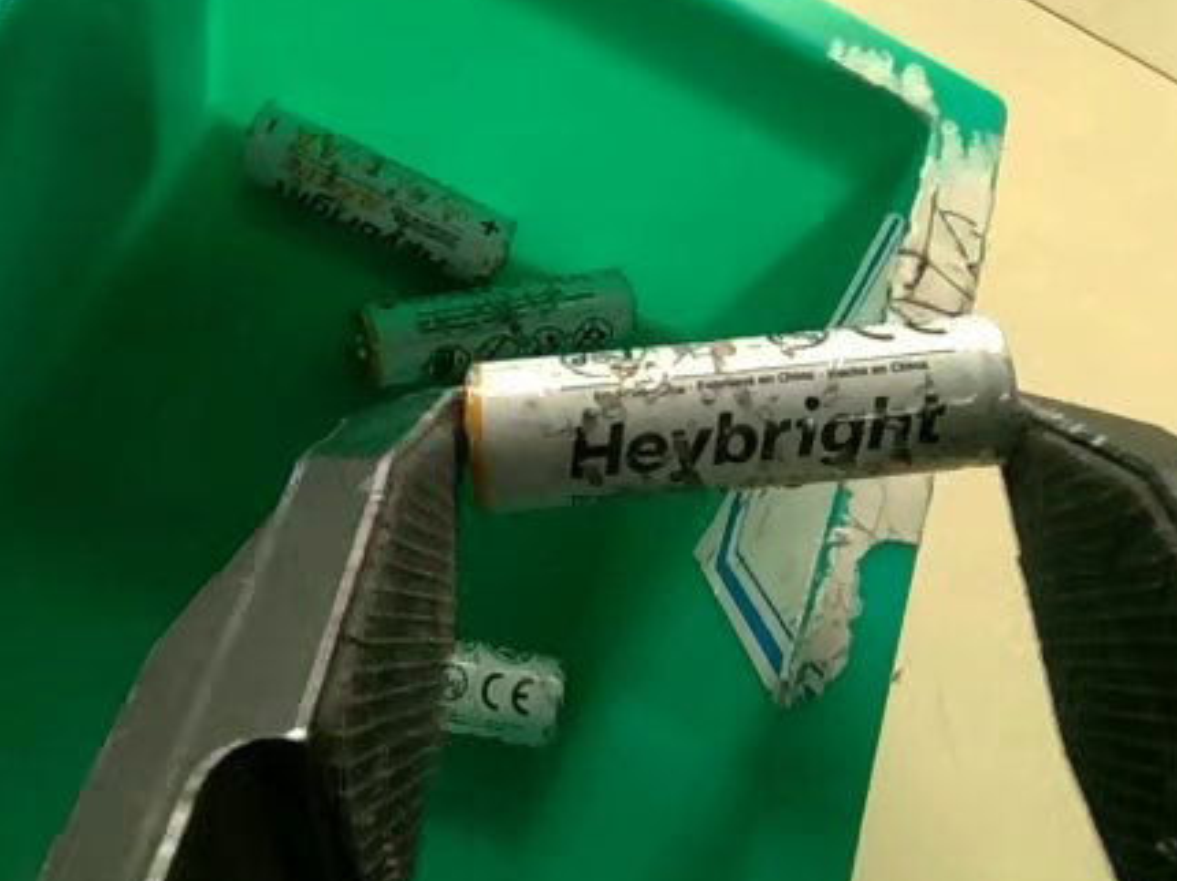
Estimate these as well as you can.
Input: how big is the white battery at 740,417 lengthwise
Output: The object referred to as the white battery at 740,417 is roughly 0.049 m long.
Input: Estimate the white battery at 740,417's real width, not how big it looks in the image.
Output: A grasp on the white battery at 740,417 requires a jaw opening of about 0.014 m.
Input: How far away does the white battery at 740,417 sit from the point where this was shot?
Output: The white battery at 740,417 is at a depth of 0.098 m.
